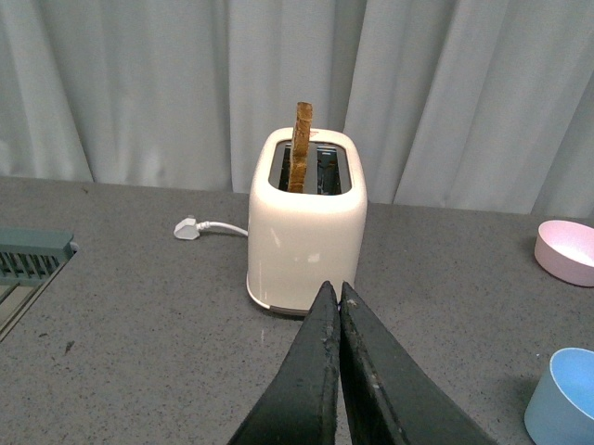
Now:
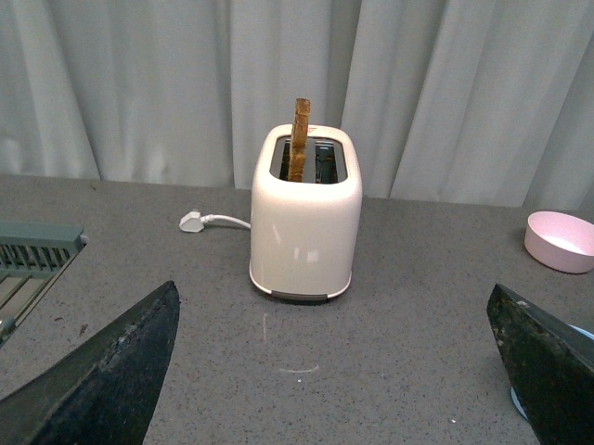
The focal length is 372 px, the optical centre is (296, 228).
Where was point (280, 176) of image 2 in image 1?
[280, 184]
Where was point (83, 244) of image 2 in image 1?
[73, 251]
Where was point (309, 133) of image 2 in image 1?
[311, 138]
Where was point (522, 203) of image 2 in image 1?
[531, 209]
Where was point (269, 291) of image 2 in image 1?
[267, 306]
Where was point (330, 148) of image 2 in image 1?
[333, 154]
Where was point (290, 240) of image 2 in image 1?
[289, 254]
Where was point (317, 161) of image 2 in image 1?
[319, 167]
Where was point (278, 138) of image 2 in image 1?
[278, 143]
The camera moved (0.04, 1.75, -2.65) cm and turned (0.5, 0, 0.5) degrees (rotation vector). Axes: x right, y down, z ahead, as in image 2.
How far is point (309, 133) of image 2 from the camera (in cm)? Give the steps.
Same point in image 1: (311, 138)
Lens distortion: small
Without the rotation = (311, 138) rotated by (-0.5, 0, -0.5) degrees = (310, 141)
Shift in y = 141 - 133 = 8 px, too small to triangulate
Depth by eye ≈ 52.4 cm
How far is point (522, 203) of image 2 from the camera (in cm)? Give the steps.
Same point in image 1: (531, 209)
Lens distortion: small
Without the rotation = (531, 209) rotated by (-0.5, 0, -0.5) degrees = (531, 210)
Shift in x = 531 - 522 = 9 px, too small to triangulate
Depth by eye ≈ 72.7 cm
